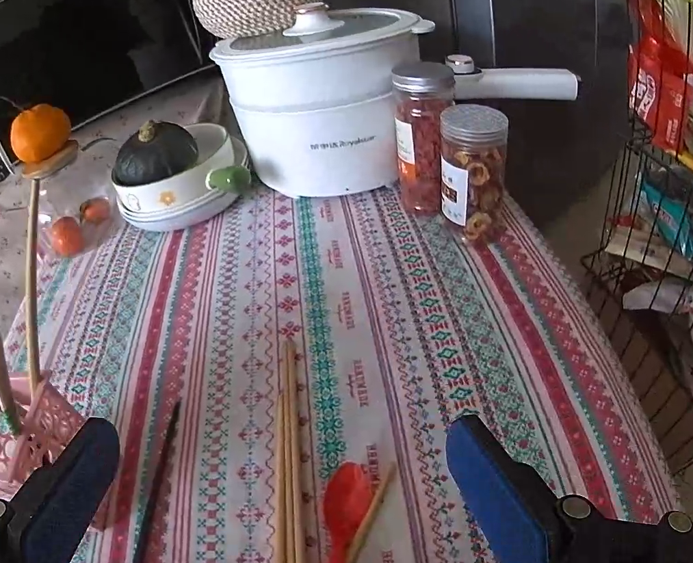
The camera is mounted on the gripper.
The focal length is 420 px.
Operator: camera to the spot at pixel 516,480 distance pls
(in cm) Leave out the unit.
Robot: 8
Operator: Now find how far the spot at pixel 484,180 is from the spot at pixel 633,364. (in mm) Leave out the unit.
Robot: 315
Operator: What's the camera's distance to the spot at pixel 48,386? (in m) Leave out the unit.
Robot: 0.19
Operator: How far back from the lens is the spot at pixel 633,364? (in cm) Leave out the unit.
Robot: 43
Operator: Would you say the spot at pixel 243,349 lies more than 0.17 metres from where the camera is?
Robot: Yes
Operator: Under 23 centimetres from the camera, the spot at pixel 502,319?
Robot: No
